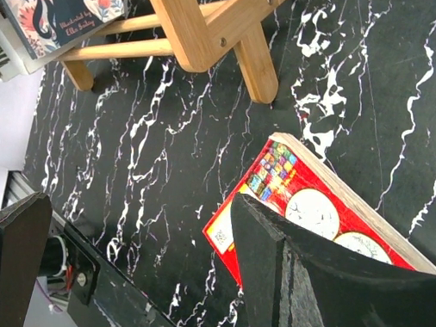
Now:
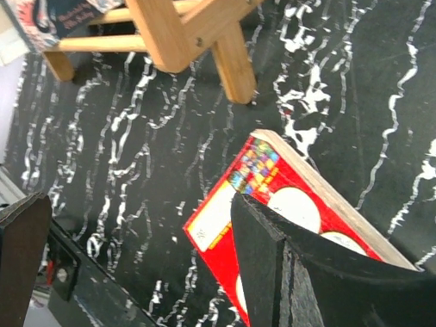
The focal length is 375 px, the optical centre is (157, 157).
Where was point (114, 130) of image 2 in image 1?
[132, 136]
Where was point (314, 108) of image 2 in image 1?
[331, 111]
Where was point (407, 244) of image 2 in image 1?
[428, 244]
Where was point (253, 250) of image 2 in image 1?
on the gripper
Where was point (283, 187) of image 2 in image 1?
[301, 188]
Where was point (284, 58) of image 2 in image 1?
[301, 63]
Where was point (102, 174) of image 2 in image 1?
[121, 179]
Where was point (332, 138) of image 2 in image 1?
[349, 140]
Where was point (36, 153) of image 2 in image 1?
[55, 160]
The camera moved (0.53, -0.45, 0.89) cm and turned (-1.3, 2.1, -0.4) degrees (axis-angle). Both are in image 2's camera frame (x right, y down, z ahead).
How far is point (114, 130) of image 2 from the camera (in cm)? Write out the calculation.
In image 1: (132, 136)
Lens distortion: small
Corrected for the turn = (132, 136) rotated by (1.3, -2.1, 0.4) degrees = (118, 127)
Parallax in x = 118 − 114 = 4 px, too small to triangulate
Estimated depth ≈ 49.9 cm
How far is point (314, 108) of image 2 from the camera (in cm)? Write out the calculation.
In image 1: (331, 111)
Lens distortion: small
Corrected for the turn = (331, 111) rotated by (1.3, -2.1, 0.4) degrees = (315, 104)
Parallax in y = 104 − 108 = -4 px, too small to triangulate
Estimated depth ≈ 30.1 cm
